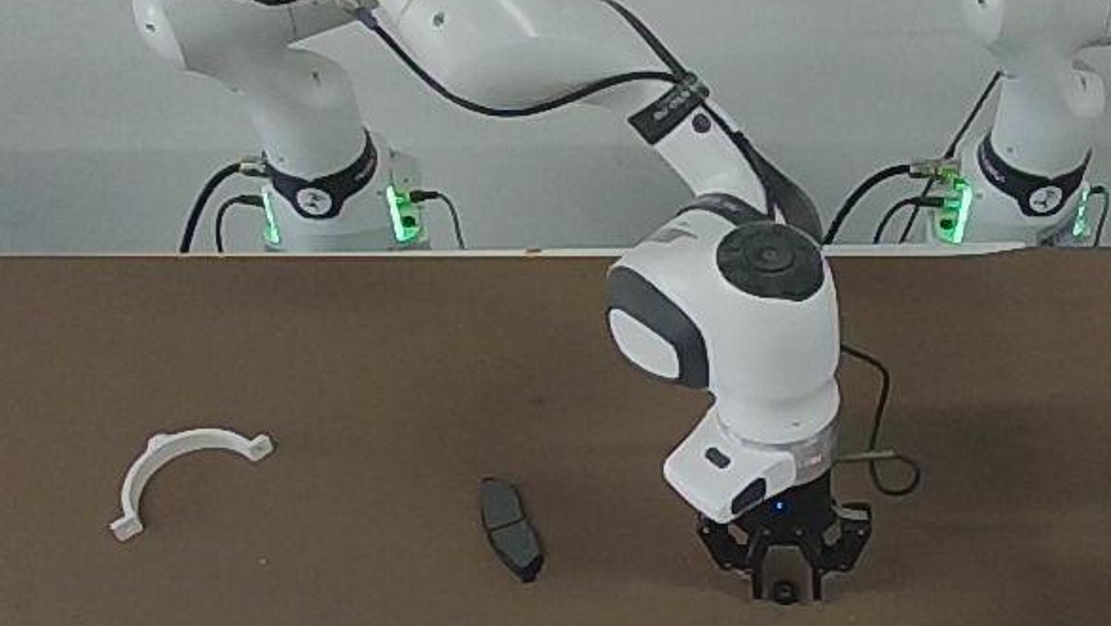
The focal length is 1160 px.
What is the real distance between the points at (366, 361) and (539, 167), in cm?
89.2
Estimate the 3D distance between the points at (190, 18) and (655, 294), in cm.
60.0
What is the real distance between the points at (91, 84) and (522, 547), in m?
1.251
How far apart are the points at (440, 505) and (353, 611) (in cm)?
12.4
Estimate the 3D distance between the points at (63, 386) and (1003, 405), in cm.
90.7
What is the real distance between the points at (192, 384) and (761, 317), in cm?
66.0
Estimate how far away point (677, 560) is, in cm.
101.8
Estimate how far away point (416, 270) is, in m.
1.220
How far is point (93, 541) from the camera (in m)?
1.018
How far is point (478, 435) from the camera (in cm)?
109.9
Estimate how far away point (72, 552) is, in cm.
101.2
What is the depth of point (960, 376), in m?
1.151
